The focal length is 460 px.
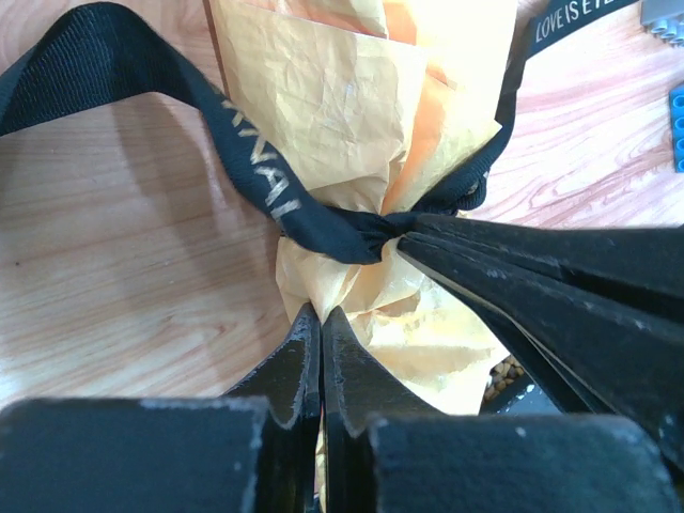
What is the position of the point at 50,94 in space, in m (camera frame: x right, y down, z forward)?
(-0.073, -0.040, 0.112)

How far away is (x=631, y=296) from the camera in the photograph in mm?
83

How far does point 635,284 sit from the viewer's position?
3.23 inches

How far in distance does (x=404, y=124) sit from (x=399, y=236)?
0.030m

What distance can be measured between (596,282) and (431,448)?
0.229 feet

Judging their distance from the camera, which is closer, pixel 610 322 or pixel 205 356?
pixel 610 322

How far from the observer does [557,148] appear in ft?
0.860

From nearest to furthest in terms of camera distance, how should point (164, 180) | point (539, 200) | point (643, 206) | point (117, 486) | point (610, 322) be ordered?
point (117, 486) < point (610, 322) < point (164, 180) < point (539, 200) < point (643, 206)

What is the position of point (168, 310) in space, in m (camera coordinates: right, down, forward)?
(-0.053, 0.016, 0.138)

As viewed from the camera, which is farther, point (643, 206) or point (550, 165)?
point (643, 206)

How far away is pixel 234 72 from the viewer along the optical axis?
0.124m

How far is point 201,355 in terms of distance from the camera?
5.73 inches

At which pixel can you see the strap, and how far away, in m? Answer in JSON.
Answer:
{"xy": [133, 64], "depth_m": 0.120}

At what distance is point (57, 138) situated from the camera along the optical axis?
4.62 inches

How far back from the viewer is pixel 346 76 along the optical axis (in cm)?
11.0

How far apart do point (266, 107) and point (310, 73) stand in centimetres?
1.5

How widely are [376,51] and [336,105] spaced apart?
0.050 ft

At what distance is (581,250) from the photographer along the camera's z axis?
9.1 cm

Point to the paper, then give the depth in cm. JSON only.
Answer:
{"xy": [346, 96], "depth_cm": 11.1}
